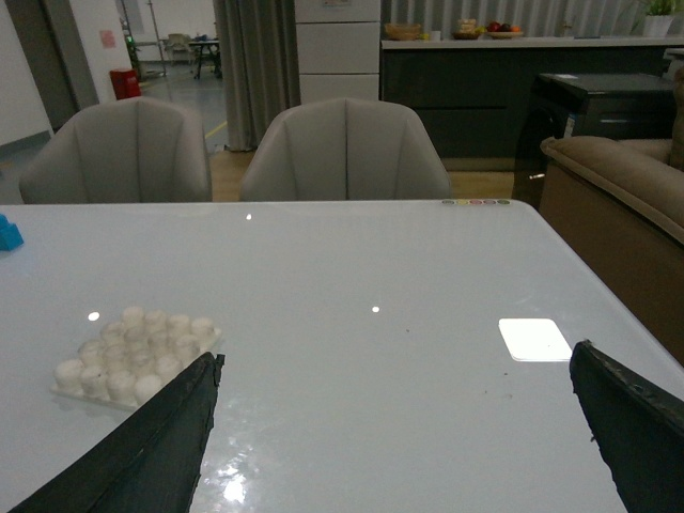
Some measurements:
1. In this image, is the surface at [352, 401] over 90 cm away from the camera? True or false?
False.
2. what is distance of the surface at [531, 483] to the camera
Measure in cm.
I'd estimate 35.3 cm.
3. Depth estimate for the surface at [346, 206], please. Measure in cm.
Its depth is about 87.5 cm.
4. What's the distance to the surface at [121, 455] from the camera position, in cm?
Its depth is about 6.8 cm.
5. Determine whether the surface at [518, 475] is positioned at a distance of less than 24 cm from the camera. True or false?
False.
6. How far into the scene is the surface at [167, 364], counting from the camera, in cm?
Somewhere near 43.1 cm.
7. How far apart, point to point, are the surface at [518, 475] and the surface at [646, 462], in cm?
I get 33.2 cm.
